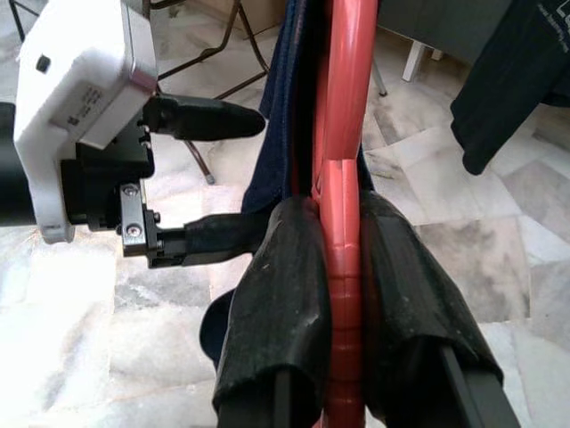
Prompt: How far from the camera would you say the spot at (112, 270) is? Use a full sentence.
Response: From the lens, the spot at (112, 270) is about 94.1 cm away.

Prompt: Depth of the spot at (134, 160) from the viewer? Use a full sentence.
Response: Seen from the camera, the spot at (134, 160) lies at a depth of 15.4 cm.

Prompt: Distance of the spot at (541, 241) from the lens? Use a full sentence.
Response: The spot at (541, 241) has a depth from the camera of 94.0 cm.

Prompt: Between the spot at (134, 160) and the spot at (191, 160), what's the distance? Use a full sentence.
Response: The distance from the spot at (134, 160) to the spot at (191, 160) is 103.5 cm.

